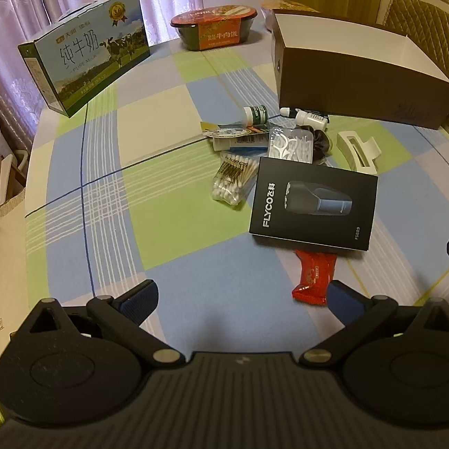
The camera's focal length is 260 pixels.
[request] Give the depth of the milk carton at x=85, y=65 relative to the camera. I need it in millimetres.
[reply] The milk carton at x=85, y=65 sits about 387 millimetres away.
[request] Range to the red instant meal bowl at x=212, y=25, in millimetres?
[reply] Somewhere near 457 millimetres.
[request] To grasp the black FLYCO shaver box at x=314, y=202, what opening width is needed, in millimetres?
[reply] I'd say 78 millimetres.
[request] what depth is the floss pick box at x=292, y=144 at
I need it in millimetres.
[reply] Its depth is about 304 millimetres.
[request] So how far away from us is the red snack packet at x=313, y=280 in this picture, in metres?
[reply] Approximately 0.235 metres.
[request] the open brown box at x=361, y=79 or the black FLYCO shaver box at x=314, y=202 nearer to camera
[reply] Should be the black FLYCO shaver box.
